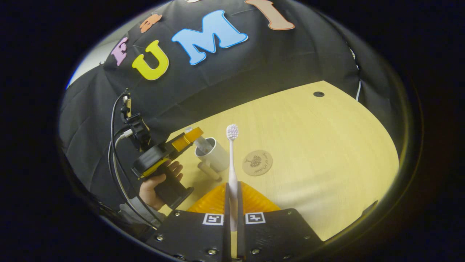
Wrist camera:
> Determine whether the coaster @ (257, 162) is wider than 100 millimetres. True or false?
false
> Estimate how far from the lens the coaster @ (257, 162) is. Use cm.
30.2 centimetres or so.
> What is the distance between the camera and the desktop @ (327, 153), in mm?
That's 226 millimetres.
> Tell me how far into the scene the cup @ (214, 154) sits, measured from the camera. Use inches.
Estimated at 11.6 inches.
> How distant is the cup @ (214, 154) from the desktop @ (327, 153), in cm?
Estimated: 29.9 centimetres.
